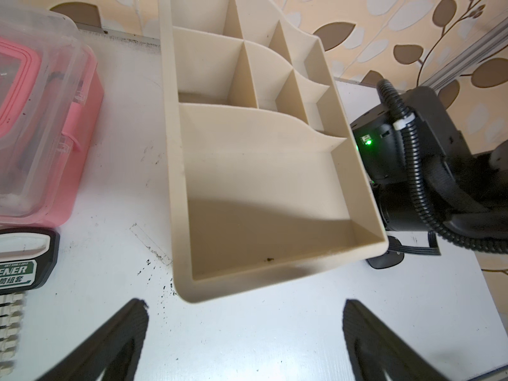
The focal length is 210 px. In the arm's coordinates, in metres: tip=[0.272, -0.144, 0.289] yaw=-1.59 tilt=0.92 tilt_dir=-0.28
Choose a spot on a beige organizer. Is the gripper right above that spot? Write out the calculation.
Beige organizer: pixel (275, 216)
Where the gripper would land: (189, 294)
Offset right in the picture ≈ 0.042 m
Offset up in the picture ≈ 0.059 m
Picture right, in the arm's axes = (cos(yaw), sin(yaw)) = (cos(-1.59), sin(-1.59)) = (-0.019, -1.000)
Picture up, in the arm's axes = (-sin(yaw), cos(yaw)) = (1.000, -0.019)
Move = offset right × picture right + offset up × picture up = 0.042 × (-0.019, -1.000) + 0.059 × (1.000, -0.019) = (0.058, -0.043) m
Goal = tip + move = (0.272, -0.144) + (0.058, -0.043) = (0.330, -0.187) m
Distance to move = √(0.058² + (-0.043)²) = 0.072 m
Lined up (within 0.02 m)? 0.072 ≥ 0.02, so no
